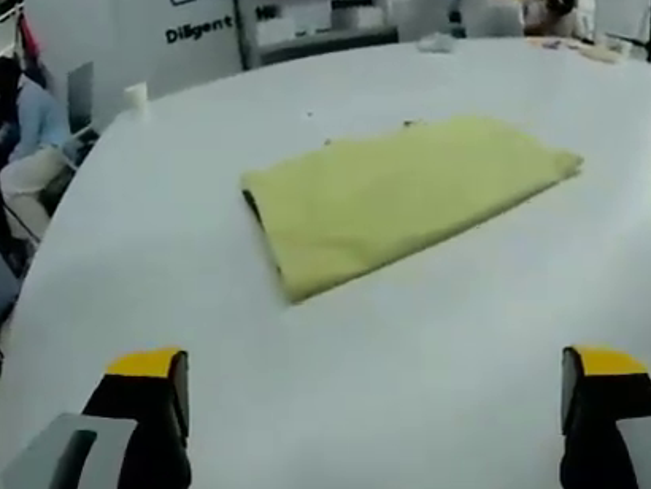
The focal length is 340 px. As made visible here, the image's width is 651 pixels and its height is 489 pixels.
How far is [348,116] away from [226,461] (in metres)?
0.49

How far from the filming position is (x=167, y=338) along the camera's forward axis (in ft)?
0.76

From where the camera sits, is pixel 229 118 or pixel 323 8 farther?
pixel 323 8

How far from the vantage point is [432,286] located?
0.23 meters

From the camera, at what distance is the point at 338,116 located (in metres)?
0.51

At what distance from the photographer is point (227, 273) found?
276 millimetres

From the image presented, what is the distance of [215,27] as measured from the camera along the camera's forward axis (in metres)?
2.12

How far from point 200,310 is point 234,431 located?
4.07 inches

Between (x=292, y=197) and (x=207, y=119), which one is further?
(x=207, y=119)

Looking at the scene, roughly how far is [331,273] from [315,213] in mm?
77

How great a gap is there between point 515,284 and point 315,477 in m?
0.19

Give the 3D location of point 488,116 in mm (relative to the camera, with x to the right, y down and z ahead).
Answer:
(249, -195, 449)

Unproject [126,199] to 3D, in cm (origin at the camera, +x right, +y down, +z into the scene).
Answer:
(-28.3, -5.2, 41.3)

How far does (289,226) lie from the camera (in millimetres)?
300

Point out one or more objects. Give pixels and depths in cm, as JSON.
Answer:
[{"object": "small white cup", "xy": [138, 94], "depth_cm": 75.9}, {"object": "yellow garment", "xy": [407, 202], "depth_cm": 30.7}, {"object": "white table", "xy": [391, 456], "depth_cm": 15.1}]

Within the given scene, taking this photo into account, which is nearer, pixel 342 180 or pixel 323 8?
pixel 342 180

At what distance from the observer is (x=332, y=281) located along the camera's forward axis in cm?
25.0

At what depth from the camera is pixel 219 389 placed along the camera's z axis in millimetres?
197
